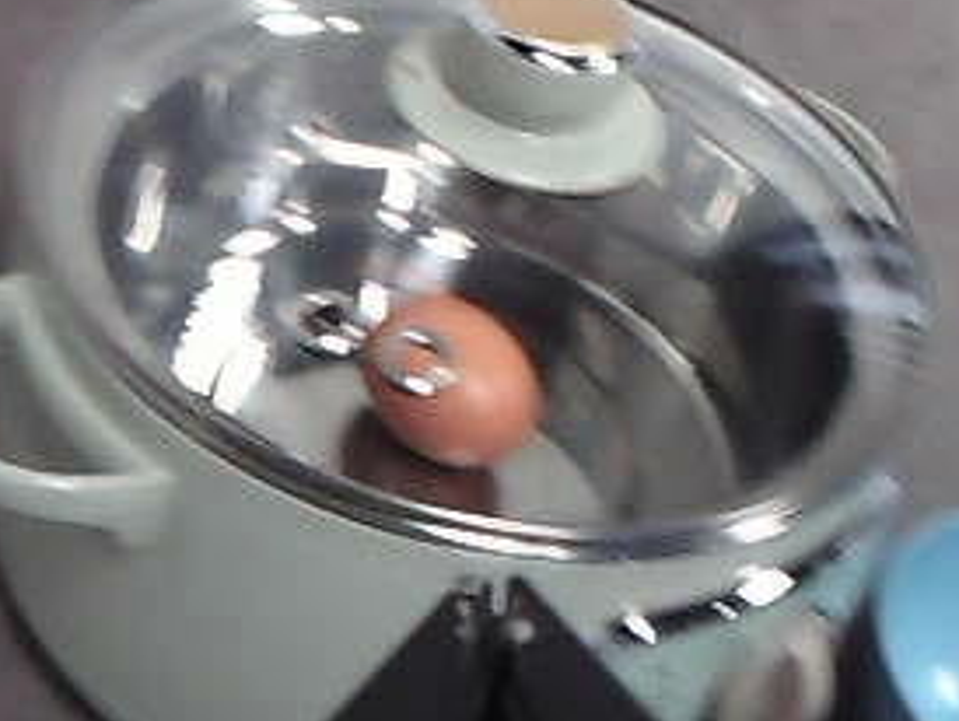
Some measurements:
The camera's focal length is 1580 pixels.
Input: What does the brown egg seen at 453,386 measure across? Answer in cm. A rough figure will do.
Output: 5 centimeters.
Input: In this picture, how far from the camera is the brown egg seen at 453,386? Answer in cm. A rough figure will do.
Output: 44 centimeters.
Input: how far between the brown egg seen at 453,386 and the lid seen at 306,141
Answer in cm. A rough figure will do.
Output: 9 centimeters.
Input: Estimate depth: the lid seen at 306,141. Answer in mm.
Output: 468 millimeters.
